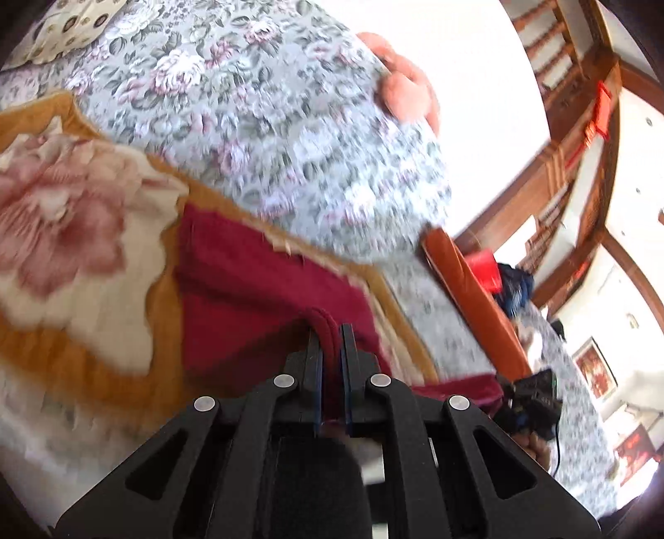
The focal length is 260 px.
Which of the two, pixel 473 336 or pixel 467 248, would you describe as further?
pixel 467 248

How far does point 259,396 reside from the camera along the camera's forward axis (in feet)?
0.227

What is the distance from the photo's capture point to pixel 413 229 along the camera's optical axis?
862 millimetres

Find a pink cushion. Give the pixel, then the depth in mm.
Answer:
[406, 91], 557 mm

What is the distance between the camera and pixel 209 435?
0.054 meters

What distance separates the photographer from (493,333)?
2.032 ft

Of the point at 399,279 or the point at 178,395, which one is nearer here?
the point at 178,395

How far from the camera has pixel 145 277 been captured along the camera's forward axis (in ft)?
0.753

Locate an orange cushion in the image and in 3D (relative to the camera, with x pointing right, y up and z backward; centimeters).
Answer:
[469,290], at (43.0, -5.6, -70.1)

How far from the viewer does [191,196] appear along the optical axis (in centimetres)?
42.7

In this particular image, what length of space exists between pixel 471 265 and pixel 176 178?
4.142 feet

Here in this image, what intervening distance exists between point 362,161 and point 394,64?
326mm

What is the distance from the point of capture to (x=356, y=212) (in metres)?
0.729

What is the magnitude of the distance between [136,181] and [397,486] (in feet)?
1.549

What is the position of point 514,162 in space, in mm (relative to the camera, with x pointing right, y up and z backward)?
(1113, 660, -1136)

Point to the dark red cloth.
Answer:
[249,298]

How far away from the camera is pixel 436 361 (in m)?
0.553

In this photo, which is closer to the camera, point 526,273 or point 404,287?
point 404,287

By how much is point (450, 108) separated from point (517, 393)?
97.4 cm

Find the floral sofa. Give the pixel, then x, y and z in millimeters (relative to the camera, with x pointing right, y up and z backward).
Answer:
(265,124), at (-148, 344, -514)

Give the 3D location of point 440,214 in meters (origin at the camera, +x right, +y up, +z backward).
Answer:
(0.425, 0.220, -0.897)

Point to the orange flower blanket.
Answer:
(75, 231)
